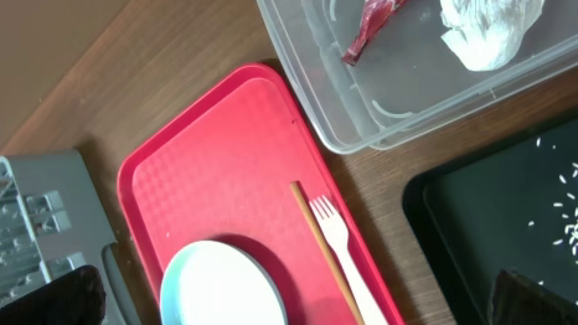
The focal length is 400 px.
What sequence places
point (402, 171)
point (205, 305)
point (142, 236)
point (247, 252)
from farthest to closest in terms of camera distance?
point (142, 236), point (205, 305), point (247, 252), point (402, 171)

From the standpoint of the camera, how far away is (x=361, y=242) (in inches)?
15.21

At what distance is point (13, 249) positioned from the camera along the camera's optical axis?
0.71 metres

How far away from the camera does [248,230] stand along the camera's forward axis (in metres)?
0.47

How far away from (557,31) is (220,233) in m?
0.39

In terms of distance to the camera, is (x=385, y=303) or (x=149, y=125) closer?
(x=385, y=303)

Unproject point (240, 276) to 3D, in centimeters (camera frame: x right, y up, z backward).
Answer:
(-5.7, -13.2, -47.7)

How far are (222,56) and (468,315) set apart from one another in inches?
14.50

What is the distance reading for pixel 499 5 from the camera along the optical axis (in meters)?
0.29

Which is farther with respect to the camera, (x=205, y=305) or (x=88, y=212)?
(x=88, y=212)

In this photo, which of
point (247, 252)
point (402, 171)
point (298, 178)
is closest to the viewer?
point (402, 171)

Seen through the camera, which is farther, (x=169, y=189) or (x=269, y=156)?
(x=169, y=189)

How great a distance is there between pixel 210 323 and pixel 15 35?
0.45 meters

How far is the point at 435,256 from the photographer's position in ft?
1.17

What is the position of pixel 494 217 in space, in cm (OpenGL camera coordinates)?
(17.2, -4.6, -33.5)

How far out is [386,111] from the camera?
37.3 cm

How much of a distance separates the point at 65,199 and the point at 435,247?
1.619ft

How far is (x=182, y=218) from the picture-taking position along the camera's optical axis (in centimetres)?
51.8

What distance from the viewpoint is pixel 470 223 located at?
34.6 centimetres

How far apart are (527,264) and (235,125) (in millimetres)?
318

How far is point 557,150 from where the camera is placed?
30.8 cm

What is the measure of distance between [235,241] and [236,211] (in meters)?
0.04

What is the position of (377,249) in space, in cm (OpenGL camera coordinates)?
(8.6, -8.4, -39.2)
